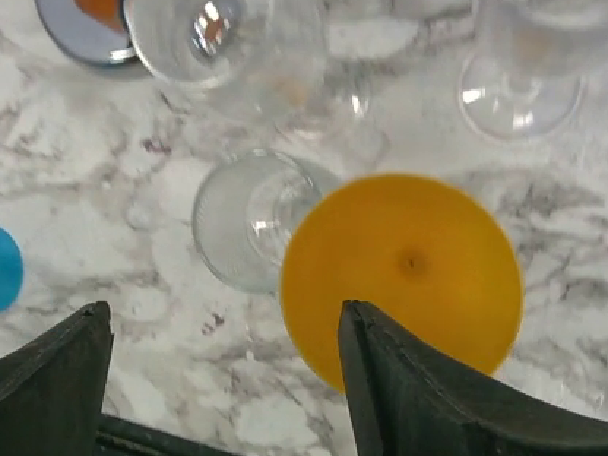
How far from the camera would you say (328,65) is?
0.37 m

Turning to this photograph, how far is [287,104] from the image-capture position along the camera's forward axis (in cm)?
25.0

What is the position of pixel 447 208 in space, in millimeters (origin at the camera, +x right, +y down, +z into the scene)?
(49, -7, 203)

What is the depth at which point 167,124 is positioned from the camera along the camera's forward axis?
0.40m

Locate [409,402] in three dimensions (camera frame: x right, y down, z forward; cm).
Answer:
(1.6, 2.6, 8.8)

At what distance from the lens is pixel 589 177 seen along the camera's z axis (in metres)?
0.34

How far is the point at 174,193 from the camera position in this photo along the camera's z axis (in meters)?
0.41

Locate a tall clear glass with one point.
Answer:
[567, 2]

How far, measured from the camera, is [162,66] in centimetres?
20.9

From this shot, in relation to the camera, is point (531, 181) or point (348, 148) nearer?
point (531, 181)

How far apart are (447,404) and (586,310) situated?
0.966 ft

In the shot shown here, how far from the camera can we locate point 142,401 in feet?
1.38

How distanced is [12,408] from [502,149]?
0.32 meters

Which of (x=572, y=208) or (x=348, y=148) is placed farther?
(x=348, y=148)

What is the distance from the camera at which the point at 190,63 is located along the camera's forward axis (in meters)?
0.21

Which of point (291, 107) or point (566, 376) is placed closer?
point (291, 107)

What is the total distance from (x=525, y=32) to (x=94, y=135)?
326 mm

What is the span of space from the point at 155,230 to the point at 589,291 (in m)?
0.28
